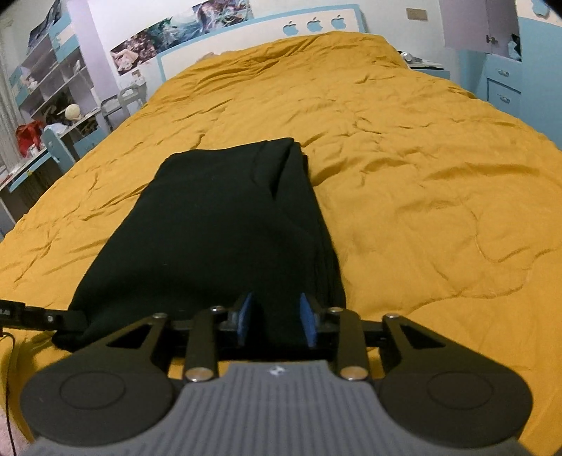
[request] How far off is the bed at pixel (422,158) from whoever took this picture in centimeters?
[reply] 28.4 centimeters.
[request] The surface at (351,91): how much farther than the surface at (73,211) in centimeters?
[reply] 13.1 centimeters.
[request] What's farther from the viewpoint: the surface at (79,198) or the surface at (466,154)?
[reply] The surface at (79,198).
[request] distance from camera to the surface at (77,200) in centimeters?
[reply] 56.0 centimeters.
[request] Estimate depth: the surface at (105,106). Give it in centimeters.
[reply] 154.2 centimeters.
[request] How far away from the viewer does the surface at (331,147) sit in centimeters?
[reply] 36.3 centimeters.
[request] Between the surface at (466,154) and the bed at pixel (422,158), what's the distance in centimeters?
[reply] 6.5 centimeters.
